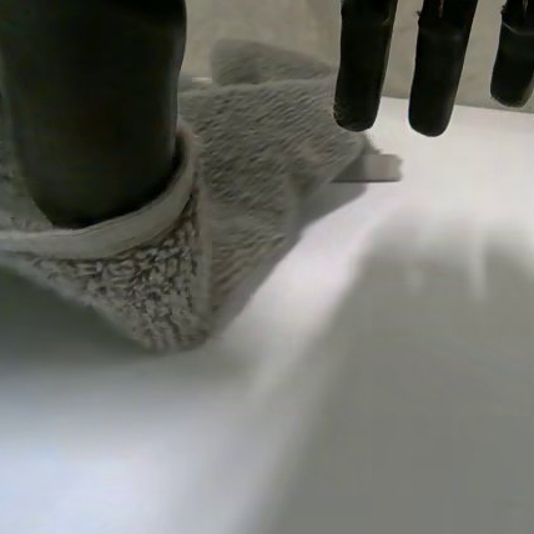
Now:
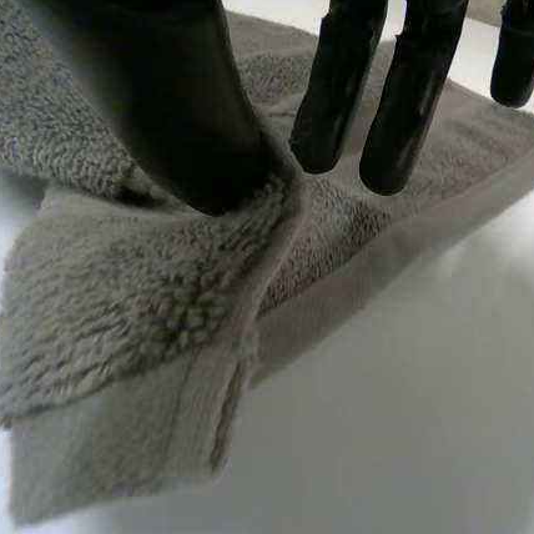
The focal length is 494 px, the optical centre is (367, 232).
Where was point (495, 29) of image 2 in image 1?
hidden
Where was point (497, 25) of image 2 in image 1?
hidden
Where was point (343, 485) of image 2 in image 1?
out of view
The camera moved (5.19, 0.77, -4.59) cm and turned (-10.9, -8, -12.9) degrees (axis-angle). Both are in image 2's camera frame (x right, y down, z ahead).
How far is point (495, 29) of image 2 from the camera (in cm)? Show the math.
In image 1: hidden, so can't triangulate
Depth by eye ~ 62.5 cm
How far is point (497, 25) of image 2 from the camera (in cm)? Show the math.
In image 1: hidden, so can't triangulate
Depth by eye ~ 63.5 cm
